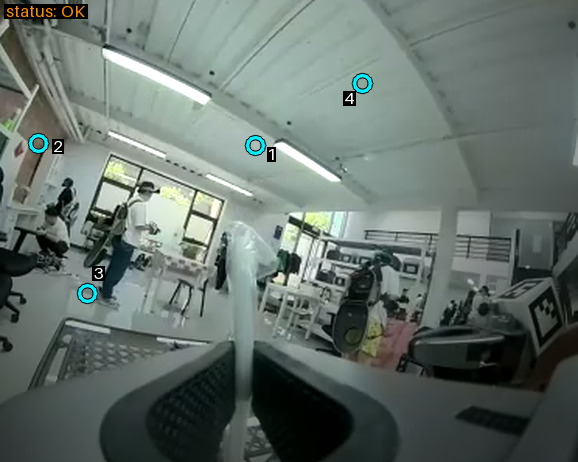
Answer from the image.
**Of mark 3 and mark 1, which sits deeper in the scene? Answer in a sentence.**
I think mark 1.

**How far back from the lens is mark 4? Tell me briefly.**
About 2.09 m.

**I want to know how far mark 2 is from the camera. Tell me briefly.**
2.59 m, roughly.

